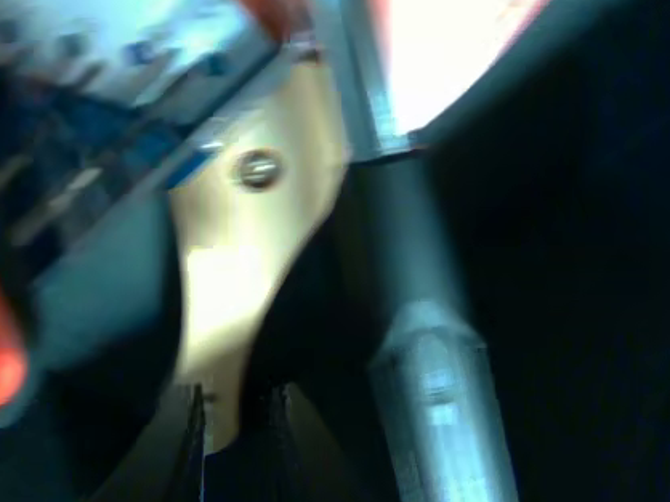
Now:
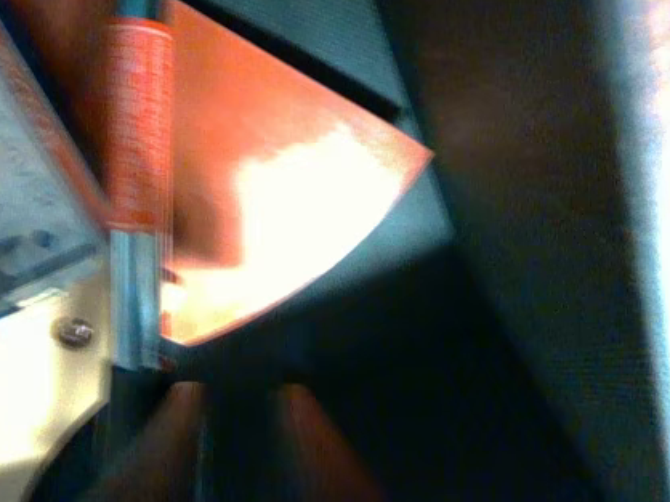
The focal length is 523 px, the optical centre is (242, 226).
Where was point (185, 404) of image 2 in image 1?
on the gripper
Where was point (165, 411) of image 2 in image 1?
on the gripper
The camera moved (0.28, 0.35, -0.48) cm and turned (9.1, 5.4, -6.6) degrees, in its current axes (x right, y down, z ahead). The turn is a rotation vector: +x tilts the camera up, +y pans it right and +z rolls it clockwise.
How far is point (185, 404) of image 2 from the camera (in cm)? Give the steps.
In image 1: it moves with the camera, so can't triangulate
Estimated depth ≈ 8.3 cm
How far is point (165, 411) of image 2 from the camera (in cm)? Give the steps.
In image 1: it moves with the camera, so can't triangulate
Estimated depth ≈ 7.9 cm
